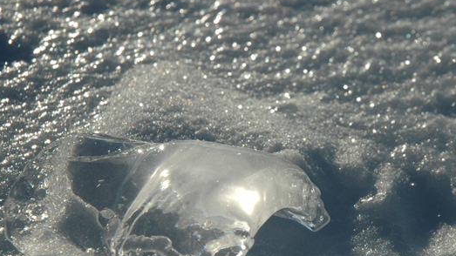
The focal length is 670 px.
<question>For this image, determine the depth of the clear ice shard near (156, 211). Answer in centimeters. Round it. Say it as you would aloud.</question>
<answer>twenty-two centimetres</answer>
